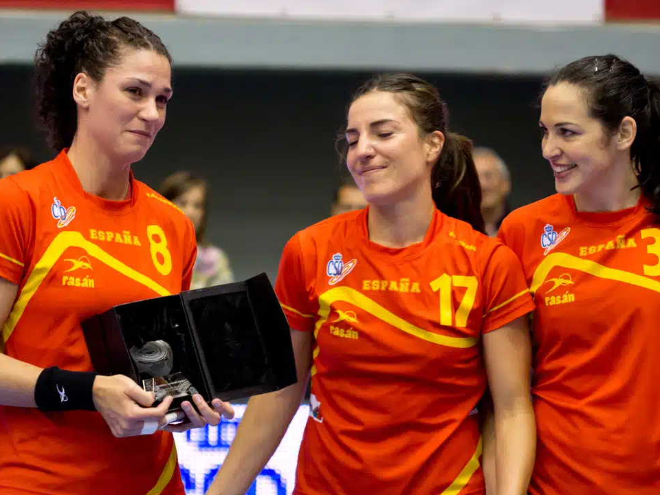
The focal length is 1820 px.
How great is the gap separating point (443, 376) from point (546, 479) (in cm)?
37

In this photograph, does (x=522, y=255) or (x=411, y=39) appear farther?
(x=411, y=39)

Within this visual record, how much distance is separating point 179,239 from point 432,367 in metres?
0.71

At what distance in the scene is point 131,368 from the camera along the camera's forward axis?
380 centimetres

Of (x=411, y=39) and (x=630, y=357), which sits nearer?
(x=630, y=357)

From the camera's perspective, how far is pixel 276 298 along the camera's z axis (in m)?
4.12

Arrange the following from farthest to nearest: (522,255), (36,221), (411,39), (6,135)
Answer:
(6,135) → (411,39) → (522,255) → (36,221)

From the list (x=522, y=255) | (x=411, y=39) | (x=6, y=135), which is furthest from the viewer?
(x=6, y=135)

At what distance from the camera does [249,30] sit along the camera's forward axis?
33.2 feet

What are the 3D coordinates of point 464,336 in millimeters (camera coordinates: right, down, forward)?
(314, 208, 4250)

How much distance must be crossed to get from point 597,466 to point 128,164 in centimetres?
130

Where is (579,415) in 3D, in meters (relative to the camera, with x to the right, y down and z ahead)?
(0.58, 0.39, 4.26)

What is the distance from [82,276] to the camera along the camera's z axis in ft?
12.8

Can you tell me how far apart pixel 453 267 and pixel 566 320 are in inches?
11.6

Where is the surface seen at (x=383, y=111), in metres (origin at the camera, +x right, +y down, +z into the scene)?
(0.13, -0.33, 4.44)

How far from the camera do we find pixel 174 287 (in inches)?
168

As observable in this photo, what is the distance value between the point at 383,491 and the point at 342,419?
0.65 ft

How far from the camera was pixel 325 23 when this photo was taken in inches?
399

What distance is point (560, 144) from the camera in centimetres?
442

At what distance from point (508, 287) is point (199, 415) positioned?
0.85 metres

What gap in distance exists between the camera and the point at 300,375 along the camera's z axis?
15.0 ft

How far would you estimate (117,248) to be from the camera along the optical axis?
4067 mm

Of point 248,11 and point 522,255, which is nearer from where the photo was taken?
point 522,255
